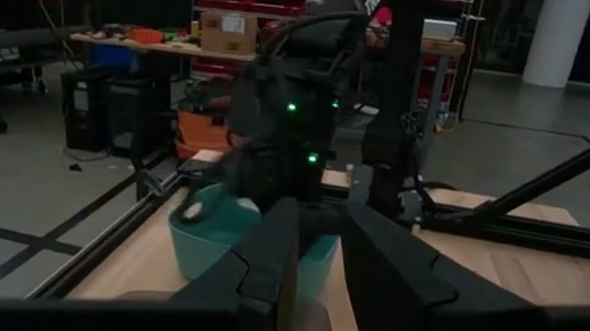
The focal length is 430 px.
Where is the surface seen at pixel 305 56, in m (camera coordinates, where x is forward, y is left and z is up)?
(0.422, -0.010, 0.109)

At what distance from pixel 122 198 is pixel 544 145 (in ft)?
11.203

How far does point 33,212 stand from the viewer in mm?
2148

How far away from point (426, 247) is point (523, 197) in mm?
674

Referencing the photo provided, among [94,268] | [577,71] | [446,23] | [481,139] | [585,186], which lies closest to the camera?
[94,268]

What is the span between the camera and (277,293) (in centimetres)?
6.3

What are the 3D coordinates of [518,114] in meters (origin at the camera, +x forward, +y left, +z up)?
(4.210, -2.193, 0.508)

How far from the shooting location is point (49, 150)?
2882 mm

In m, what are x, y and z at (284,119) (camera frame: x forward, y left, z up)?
(0.369, 0.009, 0.040)

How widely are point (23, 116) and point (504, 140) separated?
4097mm

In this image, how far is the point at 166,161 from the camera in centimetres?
290.1

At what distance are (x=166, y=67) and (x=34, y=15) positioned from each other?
1321 mm

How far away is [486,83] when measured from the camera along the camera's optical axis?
16.943ft

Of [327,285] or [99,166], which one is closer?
[327,285]

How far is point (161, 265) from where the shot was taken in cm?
55.5

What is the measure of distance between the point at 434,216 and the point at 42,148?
297.3 centimetres

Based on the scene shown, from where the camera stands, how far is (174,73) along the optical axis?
3399 millimetres

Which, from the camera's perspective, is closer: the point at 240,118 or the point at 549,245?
the point at 240,118

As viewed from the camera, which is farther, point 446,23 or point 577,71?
point 577,71

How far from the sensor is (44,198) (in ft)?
7.539

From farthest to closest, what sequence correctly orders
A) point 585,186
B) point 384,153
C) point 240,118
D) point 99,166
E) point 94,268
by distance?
1. point 585,186
2. point 99,166
3. point 384,153
4. point 94,268
5. point 240,118

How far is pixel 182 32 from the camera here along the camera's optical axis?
333.0 cm

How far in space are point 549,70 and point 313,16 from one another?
5.427 meters
